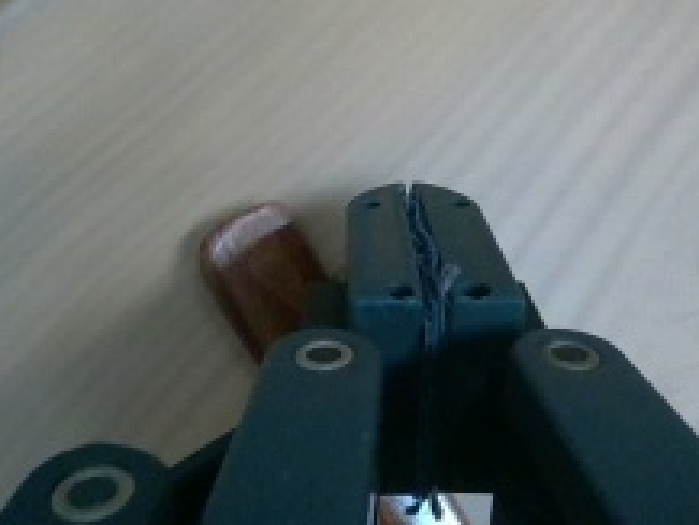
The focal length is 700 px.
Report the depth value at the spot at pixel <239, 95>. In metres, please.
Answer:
0.109 metres.
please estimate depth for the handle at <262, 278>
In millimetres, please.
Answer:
107 millimetres.
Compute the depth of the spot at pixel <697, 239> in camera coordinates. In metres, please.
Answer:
0.128 metres.
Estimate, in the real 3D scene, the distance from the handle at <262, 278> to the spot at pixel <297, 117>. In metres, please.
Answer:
0.026 metres.
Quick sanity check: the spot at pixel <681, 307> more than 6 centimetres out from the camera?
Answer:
Yes.
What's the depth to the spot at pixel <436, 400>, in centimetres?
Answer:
7.8 centimetres.
